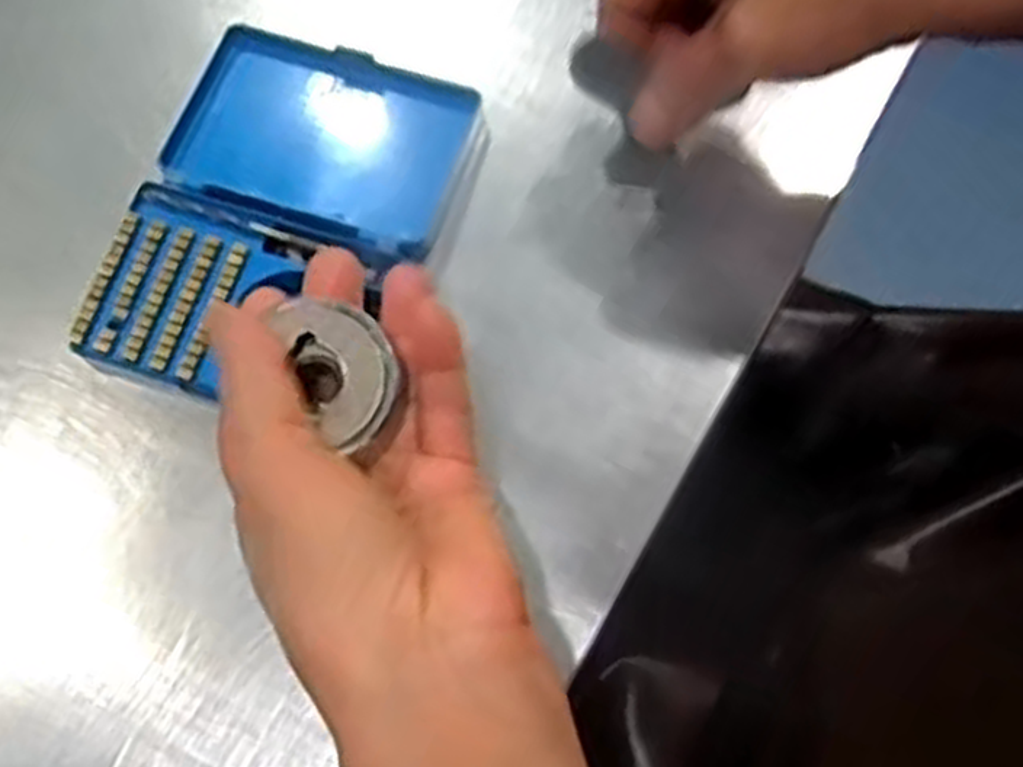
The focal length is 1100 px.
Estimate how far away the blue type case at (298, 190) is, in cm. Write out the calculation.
Opposite edges: (366, 54), (195, 396)
Actual size ≈ 14.0 cm
Size in pixels = √((366 − 195)² + (396 − 54)²) = 382 px
Depth = focal length × actual size / size in pixels = 1100 × 14.0 / 382 = 40.3 cm
